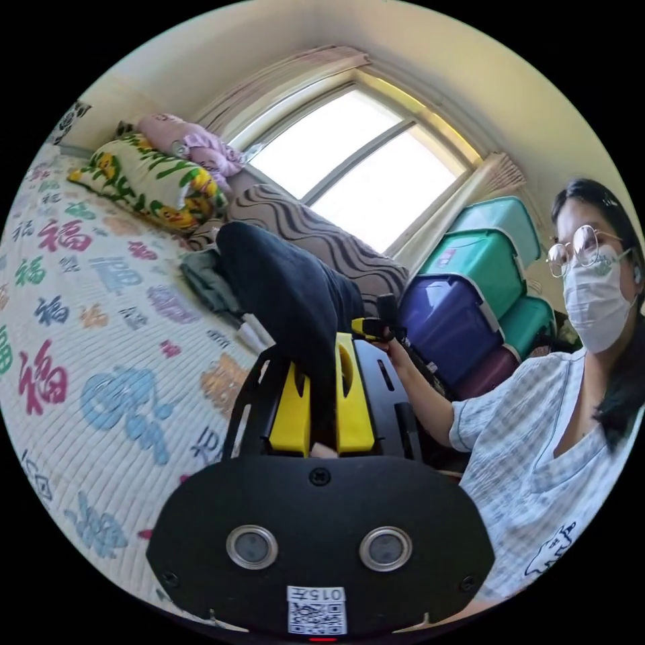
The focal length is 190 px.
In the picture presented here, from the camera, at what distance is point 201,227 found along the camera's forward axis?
0.827 meters

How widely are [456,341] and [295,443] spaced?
0.822 meters

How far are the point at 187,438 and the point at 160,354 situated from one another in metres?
0.189

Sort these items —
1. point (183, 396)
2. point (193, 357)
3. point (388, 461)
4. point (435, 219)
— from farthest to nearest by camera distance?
point (435, 219), point (193, 357), point (183, 396), point (388, 461)

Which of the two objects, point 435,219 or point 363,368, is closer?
point 363,368

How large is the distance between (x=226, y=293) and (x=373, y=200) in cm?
130.6

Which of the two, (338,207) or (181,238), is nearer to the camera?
(181,238)

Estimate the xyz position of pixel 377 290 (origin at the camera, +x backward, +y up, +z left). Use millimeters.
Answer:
(-923, 197, -259)

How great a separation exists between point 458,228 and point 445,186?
735 mm

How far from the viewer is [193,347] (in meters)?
0.402

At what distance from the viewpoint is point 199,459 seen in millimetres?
225

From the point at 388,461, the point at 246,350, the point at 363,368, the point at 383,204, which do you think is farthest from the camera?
the point at 383,204

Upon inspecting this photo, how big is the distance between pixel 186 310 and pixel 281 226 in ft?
2.148

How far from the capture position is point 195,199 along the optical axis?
2.390 feet

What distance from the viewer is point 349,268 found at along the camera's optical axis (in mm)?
915

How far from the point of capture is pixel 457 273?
651mm

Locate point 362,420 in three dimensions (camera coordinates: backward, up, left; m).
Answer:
(-0.069, -0.036, -0.014)

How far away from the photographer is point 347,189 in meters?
1.239

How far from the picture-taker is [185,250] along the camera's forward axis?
73.0cm

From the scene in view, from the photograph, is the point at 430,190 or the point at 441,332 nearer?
the point at 441,332

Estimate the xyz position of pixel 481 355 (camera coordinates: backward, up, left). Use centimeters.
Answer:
(-67.8, -11.6, -69.9)

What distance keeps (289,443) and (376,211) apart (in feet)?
5.245

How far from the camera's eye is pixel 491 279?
1.925 ft
